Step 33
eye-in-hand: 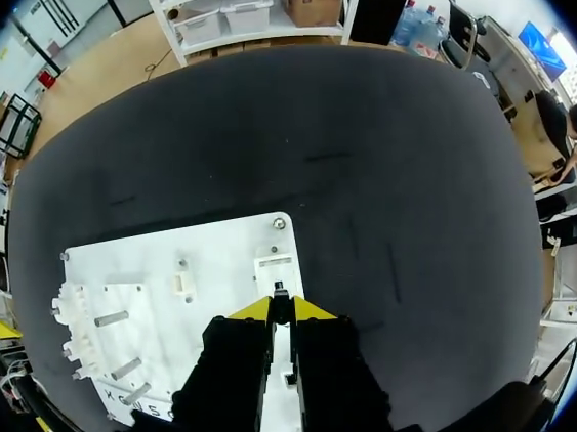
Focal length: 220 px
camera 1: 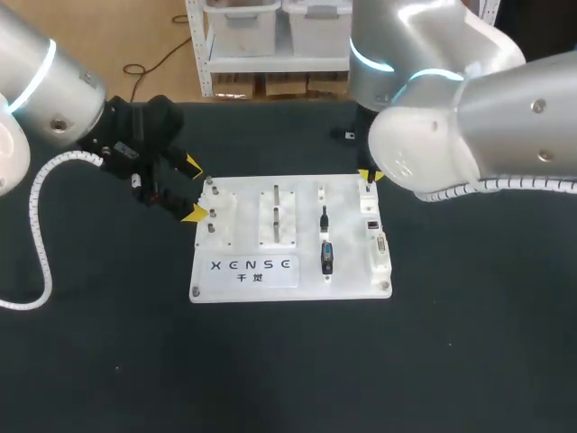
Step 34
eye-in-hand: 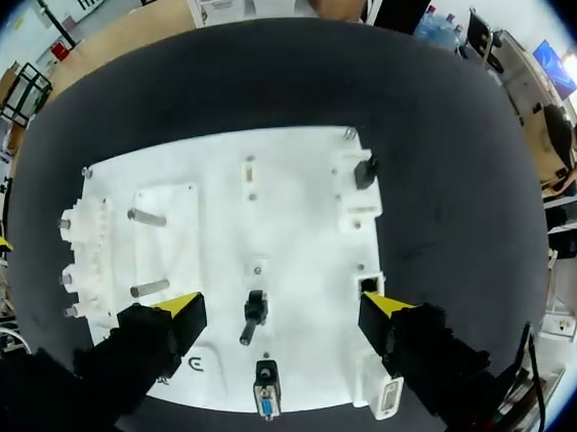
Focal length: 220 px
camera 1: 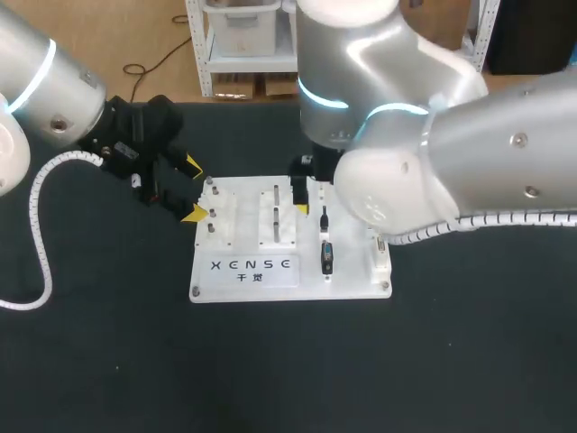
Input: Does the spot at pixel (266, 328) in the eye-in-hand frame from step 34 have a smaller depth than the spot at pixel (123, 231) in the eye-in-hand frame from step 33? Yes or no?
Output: yes
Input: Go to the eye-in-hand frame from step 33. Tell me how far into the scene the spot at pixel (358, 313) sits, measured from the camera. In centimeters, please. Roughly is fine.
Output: approx. 16 centimeters
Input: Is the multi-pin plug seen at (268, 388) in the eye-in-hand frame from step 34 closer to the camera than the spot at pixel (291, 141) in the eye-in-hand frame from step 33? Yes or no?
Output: yes
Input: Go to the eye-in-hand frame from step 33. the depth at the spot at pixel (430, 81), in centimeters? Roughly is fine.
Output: approx. 22 centimeters
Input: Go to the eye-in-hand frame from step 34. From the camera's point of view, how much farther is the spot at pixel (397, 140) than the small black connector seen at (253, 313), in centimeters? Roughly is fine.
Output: approx. 7 centimeters
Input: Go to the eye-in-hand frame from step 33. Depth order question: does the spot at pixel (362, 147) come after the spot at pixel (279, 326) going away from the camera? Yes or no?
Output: yes
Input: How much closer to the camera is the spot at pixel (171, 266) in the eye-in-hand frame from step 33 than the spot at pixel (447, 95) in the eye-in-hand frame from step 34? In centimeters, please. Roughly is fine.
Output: 4 centimeters
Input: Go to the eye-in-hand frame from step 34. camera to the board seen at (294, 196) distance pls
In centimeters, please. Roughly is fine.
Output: approx. 17 centimeters
